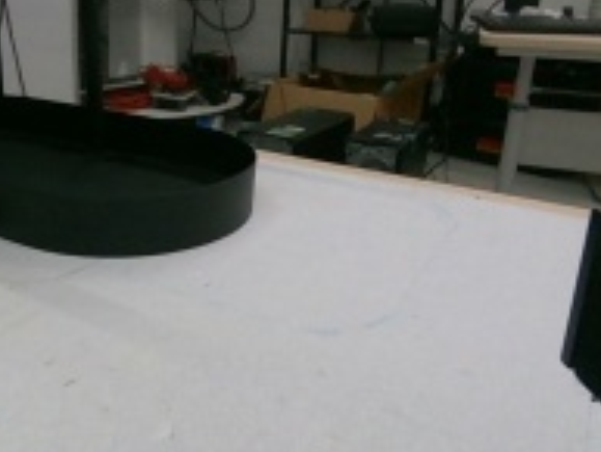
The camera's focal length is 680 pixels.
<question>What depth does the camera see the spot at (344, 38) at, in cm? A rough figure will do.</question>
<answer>308 cm</answer>
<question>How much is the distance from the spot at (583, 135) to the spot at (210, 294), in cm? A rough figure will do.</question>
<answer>160 cm</answer>
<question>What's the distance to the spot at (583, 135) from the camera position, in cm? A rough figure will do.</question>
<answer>172 cm</answer>
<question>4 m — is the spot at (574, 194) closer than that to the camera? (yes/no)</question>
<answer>yes</answer>
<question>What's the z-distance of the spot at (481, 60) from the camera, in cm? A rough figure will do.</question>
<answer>266 cm</answer>
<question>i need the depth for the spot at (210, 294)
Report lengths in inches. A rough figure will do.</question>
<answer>11 in</answer>
